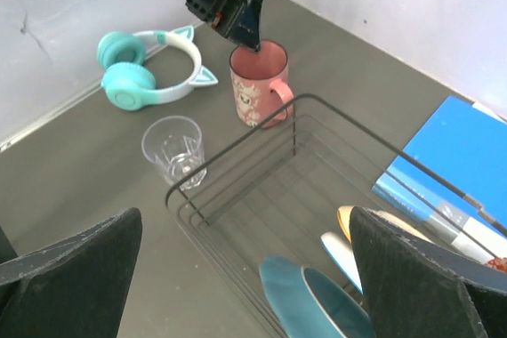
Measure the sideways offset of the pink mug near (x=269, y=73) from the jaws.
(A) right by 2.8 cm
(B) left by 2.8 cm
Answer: A
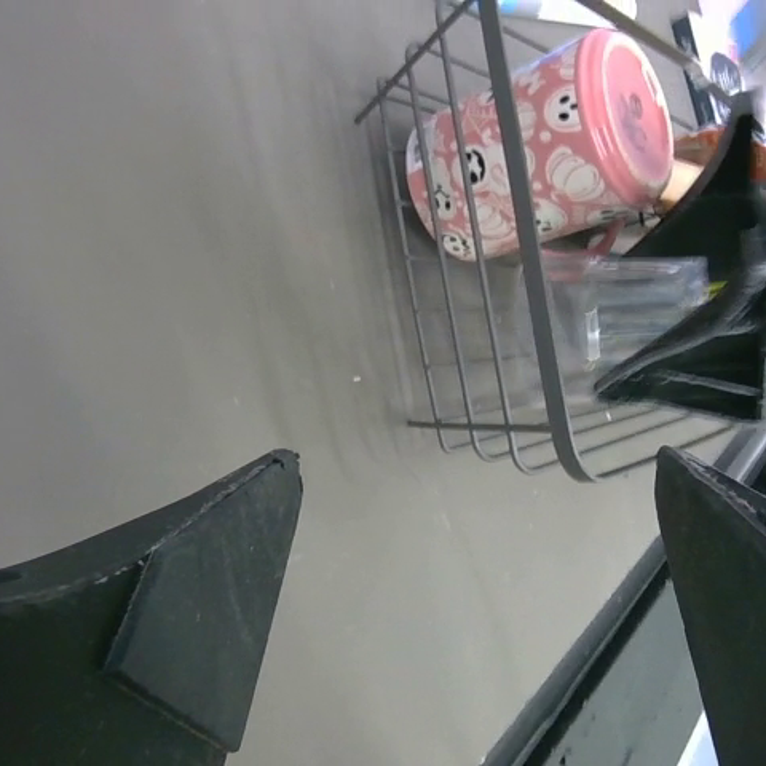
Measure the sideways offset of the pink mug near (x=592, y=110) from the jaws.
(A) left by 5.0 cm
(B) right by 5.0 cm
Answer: B
